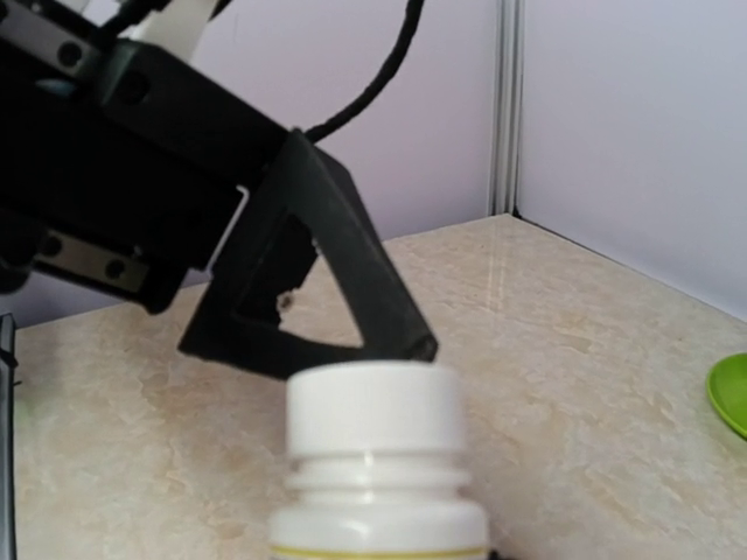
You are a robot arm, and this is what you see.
- In this picture, how far from the camera is the white cap at <356, 407>?
- 81 millimetres
- 29 millimetres of clearance, enough for the white cap at <356, 407>? Yes or no?
- Yes
- Give me a length estimate for the white cap at <356, 407>.
- 26 millimetres
